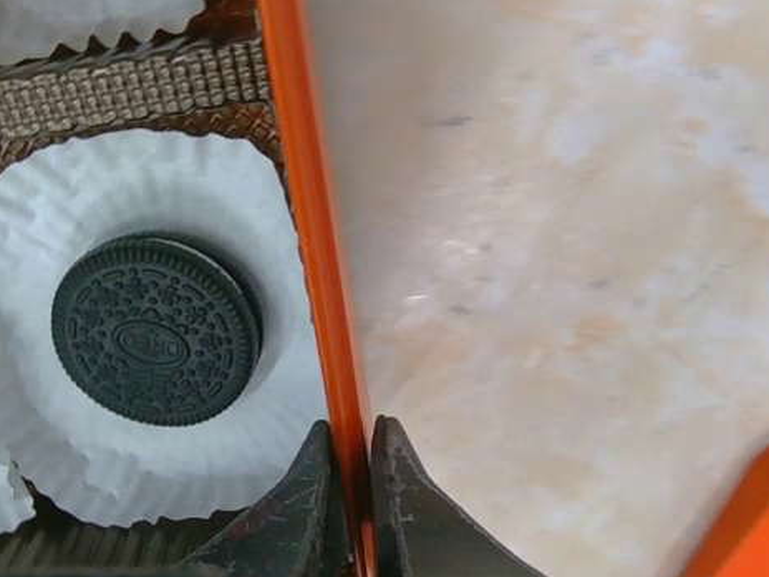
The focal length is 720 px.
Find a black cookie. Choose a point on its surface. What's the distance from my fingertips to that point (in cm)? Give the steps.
Where the fingertips would meet: at (362, 432), depth ~ 14.9 cm
Black cookie: at (159, 327), depth ~ 15.8 cm
Ahead = object depth - fingertip depth = 15.8 - 14.9 = 0.9 cm
Right of the fingertips ~ -4.5 cm
Down from the fingertips ~ -2.2 cm
Total distance = sqrt(ahead**2 + right**2 + down**2) = sqrt(0.9**2 + (-4.5)**2 + (-2.2)**2) = 5.1 cm
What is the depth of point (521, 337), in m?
0.199
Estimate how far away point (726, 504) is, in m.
0.232
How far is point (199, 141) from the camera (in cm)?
15.2
